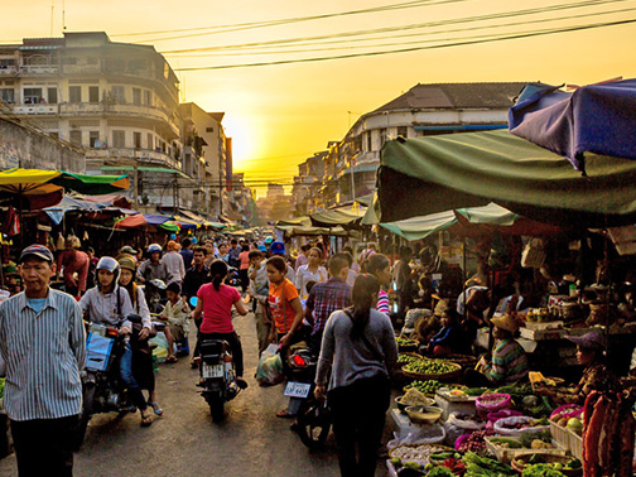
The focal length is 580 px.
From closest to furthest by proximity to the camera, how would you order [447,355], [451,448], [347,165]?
[451,448]
[447,355]
[347,165]

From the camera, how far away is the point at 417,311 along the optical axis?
12.6 m

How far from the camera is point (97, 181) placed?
338 inches

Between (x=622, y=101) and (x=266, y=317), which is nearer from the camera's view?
(x=622, y=101)

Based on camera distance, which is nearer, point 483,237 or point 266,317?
point 266,317

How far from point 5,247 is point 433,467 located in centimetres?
1141

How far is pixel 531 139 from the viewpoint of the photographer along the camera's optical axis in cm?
289

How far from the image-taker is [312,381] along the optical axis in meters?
6.65

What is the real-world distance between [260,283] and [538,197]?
293 inches

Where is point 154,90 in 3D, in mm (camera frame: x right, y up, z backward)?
(-16488, 14955, -57963)

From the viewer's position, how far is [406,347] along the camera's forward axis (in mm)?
10454

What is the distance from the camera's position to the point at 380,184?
4.24 meters

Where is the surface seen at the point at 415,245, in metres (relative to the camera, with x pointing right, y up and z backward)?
(3.60, -0.26, -21.62)

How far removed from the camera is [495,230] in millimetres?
10301

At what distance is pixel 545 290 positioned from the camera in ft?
36.8

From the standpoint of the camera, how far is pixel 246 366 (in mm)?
10493

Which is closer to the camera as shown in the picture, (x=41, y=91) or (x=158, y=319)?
(x=158, y=319)

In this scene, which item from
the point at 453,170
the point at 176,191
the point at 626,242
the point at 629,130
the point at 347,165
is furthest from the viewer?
the point at 347,165

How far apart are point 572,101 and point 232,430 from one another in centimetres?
572

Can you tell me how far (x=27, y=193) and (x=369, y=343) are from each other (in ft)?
22.2

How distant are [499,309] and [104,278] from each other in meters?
6.60

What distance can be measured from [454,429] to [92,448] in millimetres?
3906

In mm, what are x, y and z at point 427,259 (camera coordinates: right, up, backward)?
(3111, -596, -16769)
